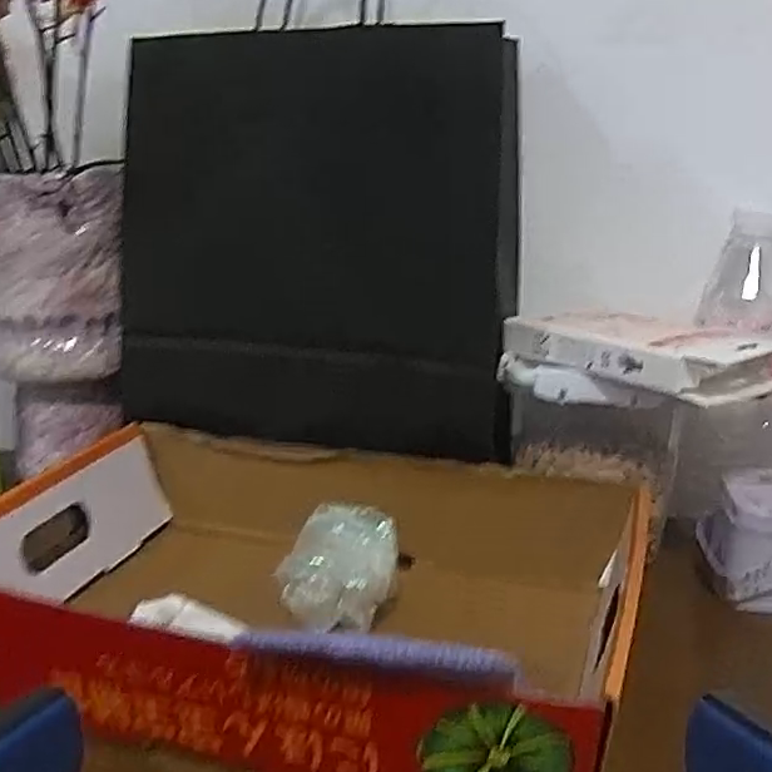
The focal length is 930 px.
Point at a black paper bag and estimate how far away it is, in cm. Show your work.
Position in the image: (318, 255)
Endpoints: (315, 442), (327, 27)
Apparent size = sqrt((327 - 315)**2 + (442 - 27)**2) = 415 px
True size ~ 25.9 cm
Depth = focal length * true size / apparent size = 930 * 25.9 / 415 = 58.0 cm
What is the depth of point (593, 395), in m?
0.531
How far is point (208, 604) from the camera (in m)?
0.524
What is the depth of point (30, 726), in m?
0.112
